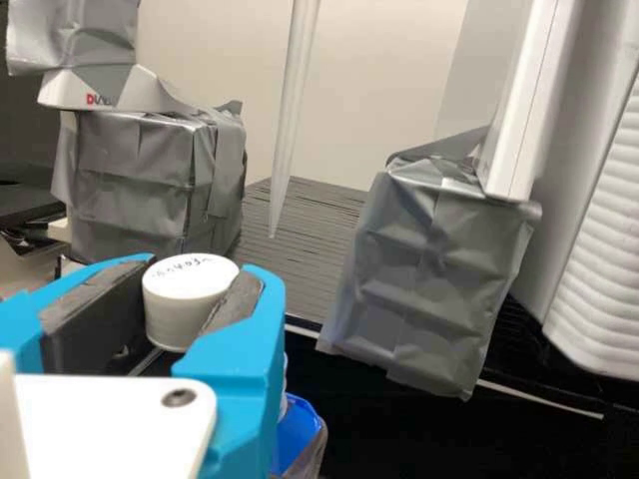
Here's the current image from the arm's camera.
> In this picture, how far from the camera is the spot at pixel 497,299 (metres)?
I'd say 0.24 metres.
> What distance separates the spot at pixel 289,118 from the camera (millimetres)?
The depth is 242 millimetres.
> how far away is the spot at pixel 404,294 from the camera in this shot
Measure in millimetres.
I'd say 248 millimetres.
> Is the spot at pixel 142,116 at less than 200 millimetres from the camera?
nope
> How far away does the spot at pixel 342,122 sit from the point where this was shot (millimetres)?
It's about 818 millimetres away.
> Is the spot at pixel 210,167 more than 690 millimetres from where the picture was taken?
nope
